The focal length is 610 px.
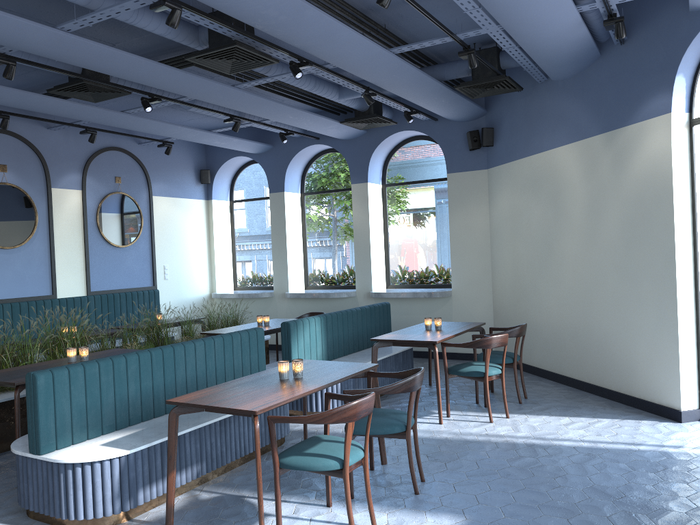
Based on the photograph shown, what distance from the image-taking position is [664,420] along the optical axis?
5348 millimetres

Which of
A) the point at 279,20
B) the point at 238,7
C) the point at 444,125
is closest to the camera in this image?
the point at 238,7

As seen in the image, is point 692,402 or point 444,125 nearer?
point 692,402

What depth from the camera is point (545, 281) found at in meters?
7.16

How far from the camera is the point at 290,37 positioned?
5.00m

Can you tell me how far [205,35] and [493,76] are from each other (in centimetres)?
306

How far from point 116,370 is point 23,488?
0.88 meters

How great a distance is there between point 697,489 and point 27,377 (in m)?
4.22

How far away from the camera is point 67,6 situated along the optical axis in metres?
5.41

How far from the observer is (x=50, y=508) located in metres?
3.65

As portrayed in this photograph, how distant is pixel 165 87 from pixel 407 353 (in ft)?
13.1

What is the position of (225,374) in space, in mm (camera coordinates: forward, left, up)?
(5073, 1038, -935)

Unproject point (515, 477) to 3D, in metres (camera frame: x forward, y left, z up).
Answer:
(4.16, -1.14, -1.48)

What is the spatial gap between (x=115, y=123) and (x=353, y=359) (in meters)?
4.32

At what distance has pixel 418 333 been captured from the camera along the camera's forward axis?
6130 millimetres

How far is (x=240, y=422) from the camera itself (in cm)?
460

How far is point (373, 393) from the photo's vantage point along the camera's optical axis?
11.3 ft

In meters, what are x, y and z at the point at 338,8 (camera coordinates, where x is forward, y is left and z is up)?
(5.51, 0.10, 2.31)

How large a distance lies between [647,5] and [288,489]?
16.7ft

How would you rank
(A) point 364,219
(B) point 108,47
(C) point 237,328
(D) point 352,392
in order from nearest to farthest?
(D) point 352,392 → (B) point 108,47 → (C) point 237,328 → (A) point 364,219

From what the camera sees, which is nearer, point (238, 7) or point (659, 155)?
point (238, 7)

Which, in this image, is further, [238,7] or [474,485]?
[238,7]

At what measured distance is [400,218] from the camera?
9652mm
